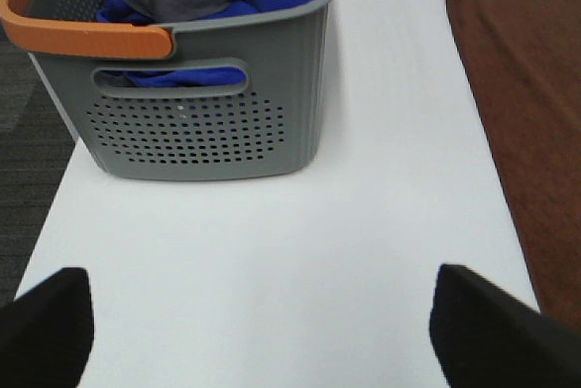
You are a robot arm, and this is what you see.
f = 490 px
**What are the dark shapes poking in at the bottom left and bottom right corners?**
The gripper's fingers

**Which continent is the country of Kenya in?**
Kenya is in Africa.

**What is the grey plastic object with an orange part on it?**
It is a laundry-style basket.

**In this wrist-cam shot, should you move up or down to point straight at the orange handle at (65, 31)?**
Up.

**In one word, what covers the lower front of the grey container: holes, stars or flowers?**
Holes

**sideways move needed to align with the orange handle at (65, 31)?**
Left: 5.3 in.

